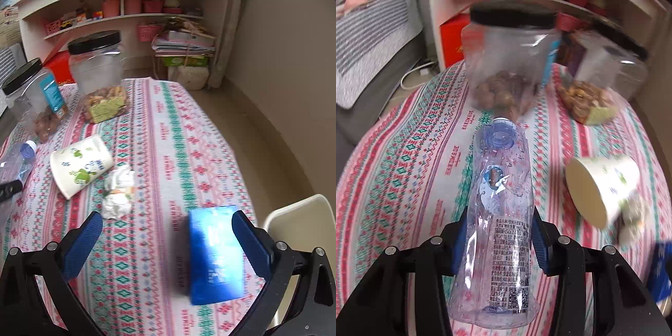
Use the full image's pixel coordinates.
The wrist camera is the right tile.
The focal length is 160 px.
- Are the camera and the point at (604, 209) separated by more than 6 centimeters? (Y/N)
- Y
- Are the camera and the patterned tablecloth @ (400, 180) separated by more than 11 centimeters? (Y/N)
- Y
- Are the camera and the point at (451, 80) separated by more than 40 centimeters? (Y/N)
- N
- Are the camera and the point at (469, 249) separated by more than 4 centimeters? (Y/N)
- Y
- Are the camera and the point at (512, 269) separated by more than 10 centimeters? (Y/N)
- N
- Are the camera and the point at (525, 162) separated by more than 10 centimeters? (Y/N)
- Y
